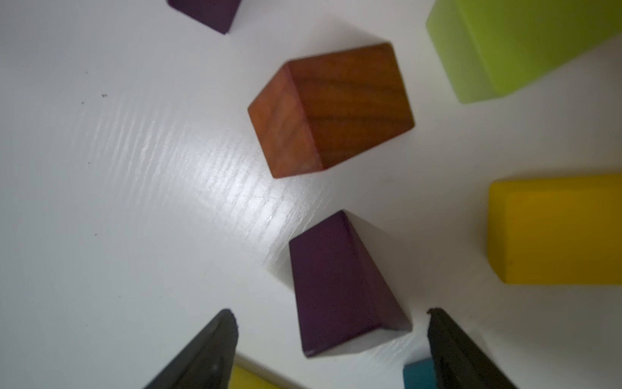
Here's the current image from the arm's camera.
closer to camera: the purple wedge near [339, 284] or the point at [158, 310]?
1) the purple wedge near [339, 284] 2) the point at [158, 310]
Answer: 1)
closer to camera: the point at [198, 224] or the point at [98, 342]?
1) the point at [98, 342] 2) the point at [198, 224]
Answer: 2)
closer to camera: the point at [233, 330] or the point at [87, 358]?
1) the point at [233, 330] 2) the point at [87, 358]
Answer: 1)
